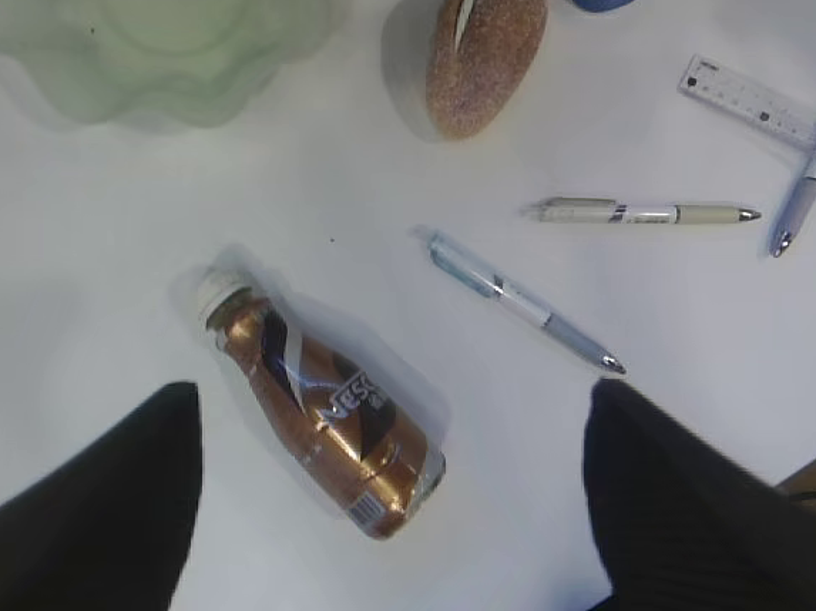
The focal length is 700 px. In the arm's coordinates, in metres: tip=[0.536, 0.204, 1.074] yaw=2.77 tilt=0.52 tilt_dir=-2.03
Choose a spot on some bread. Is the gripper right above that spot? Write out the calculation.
Bread: pixel (492, 16)
Going straight down, the gripper lands at: (362, 377)
Offset right in the picture ≈ 0.068 m
Offset up in the picture ≈ 0.197 m
Picture right, in the arm's axes = (cos(yaw), sin(yaw)) = (cos(2.77), sin(2.77)) = (-0.932, 0.363)
Picture up, in the arm's axes = (-sin(yaw), cos(yaw)) = (-0.363, -0.932)
Move = offset right * picture right + offset up * picture up = 0.068 * (-0.932, 0.363) + 0.197 * (-0.363, -0.932) = (-0.135, -0.159) m
New position = tip + move = (0.536, 0.204) + (-0.135, -0.159) = (0.401, 0.045) m
Distance to move = sqrt((-0.135)^2 + (-0.159)^2) = 0.209 m
Lined up (within 0.02 m)? 0.209 >= 0.02, so no
